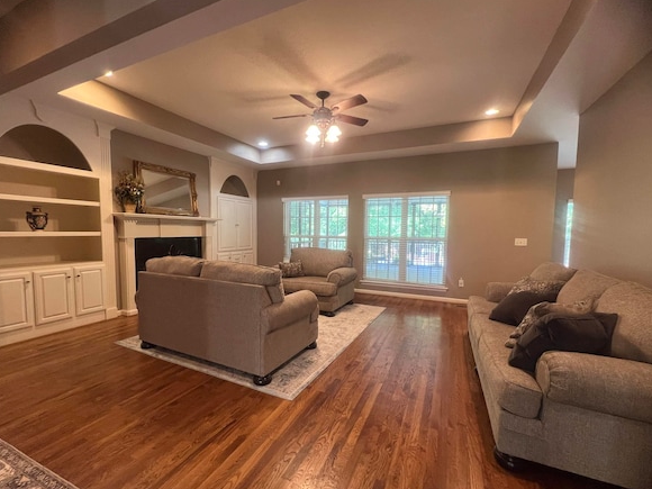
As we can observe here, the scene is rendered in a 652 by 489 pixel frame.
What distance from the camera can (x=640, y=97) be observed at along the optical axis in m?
2.45

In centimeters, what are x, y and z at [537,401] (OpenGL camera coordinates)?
(108, -81, -153)

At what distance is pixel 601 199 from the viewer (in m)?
3.01

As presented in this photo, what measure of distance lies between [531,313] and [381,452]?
4.61ft

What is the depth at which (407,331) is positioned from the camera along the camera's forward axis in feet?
12.6

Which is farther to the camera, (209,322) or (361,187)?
(361,187)

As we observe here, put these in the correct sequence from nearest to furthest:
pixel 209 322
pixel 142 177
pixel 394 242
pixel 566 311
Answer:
pixel 566 311 < pixel 209 322 < pixel 142 177 < pixel 394 242

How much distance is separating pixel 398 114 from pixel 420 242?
235 centimetres

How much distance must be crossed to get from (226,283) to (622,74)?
379cm

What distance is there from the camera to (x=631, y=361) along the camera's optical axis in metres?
1.52

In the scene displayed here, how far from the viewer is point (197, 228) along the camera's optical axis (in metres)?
5.39

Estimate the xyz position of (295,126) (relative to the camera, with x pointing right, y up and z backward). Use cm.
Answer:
(-50, 188, -480)

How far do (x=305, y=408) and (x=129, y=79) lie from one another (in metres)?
3.83

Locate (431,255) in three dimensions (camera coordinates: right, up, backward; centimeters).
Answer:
(193, -22, -555)

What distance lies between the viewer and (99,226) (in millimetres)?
3943

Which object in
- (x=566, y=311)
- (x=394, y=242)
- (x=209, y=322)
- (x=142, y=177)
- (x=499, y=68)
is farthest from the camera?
(x=394, y=242)

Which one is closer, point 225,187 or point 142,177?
point 142,177

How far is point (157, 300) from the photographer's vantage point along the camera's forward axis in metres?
2.91

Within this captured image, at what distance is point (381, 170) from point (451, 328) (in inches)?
125

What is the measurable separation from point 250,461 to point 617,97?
406cm

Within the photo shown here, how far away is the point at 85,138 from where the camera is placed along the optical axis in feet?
12.3

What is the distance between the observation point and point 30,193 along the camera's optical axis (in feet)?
11.7

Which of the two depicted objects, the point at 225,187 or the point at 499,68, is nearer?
the point at 499,68
